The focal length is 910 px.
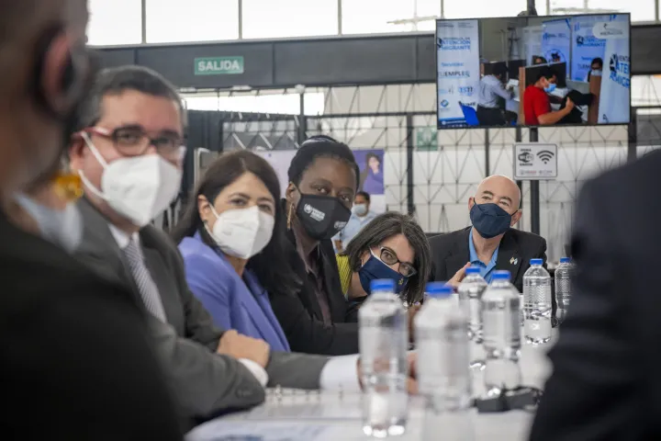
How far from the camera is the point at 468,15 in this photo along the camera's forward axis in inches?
512

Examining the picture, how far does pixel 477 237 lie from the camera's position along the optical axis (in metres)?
5.14

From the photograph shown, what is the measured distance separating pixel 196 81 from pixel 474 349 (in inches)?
410

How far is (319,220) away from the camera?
3395 millimetres

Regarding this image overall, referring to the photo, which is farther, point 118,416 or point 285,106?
point 285,106

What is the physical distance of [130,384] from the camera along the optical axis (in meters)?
0.60

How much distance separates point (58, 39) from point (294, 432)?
108 centimetres

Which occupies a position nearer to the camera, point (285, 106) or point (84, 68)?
point (84, 68)

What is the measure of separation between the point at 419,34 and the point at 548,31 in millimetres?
4069

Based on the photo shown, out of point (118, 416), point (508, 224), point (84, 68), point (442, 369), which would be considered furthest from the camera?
point (508, 224)

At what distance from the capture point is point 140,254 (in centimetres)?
208

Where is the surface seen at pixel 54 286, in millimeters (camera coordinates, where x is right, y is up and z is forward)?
(-178, -42, 585)

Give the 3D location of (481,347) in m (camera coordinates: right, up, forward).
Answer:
(0.47, -0.40, 2.85)

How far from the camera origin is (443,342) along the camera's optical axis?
1.67 metres

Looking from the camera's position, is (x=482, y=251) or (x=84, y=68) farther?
(x=482, y=251)

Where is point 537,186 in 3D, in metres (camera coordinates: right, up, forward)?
(1.98, 0.32, 8.70)

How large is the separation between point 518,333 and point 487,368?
0.98 feet

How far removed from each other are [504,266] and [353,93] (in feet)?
26.3

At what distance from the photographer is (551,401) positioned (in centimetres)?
100

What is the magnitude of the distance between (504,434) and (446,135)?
11.7 metres

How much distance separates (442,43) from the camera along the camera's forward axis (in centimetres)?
836

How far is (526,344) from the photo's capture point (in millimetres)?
3529

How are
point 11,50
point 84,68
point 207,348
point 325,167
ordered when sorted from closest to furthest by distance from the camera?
point 11,50
point 84,68
point 207,348
point 325,167
